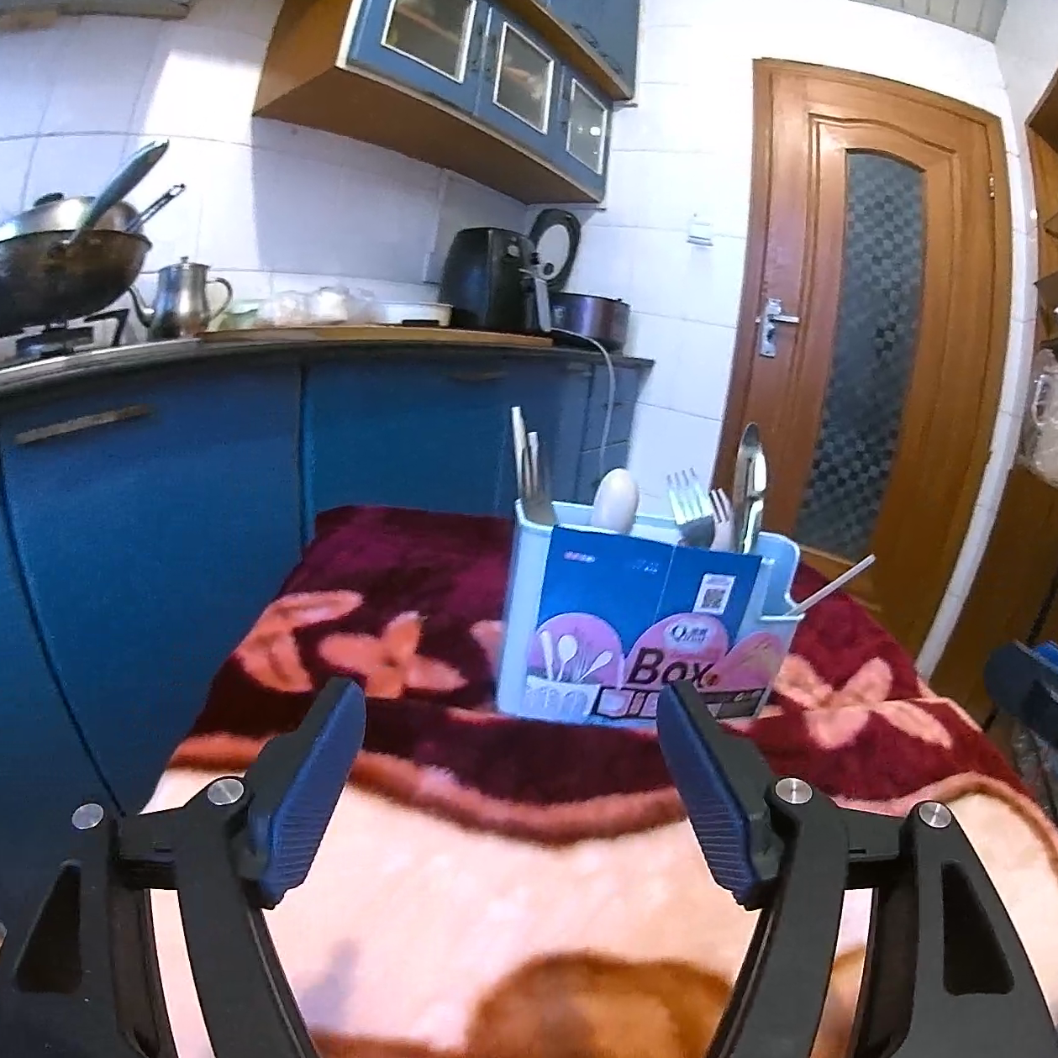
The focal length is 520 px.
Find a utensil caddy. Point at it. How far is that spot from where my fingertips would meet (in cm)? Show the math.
Where the fingertips would meet: at (514, 684), depth ≈ 13.1 cm
Utensil caddy: at (608, 618), depth ≈ 27.6 cm
Forward = object depth - fingertip depth = 27.6 - 13.1 = 14.5 cm
Right of the fingertips ≈ 5.1 cm
Down from the fingertips ≈ 0.2 cm
Distance = √(forward² + right² + down²) = √(14.5² + 5.1² + 0.2²) = 15.4 cm
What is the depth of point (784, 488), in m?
1.420
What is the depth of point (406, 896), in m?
0.182
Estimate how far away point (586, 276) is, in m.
1.561
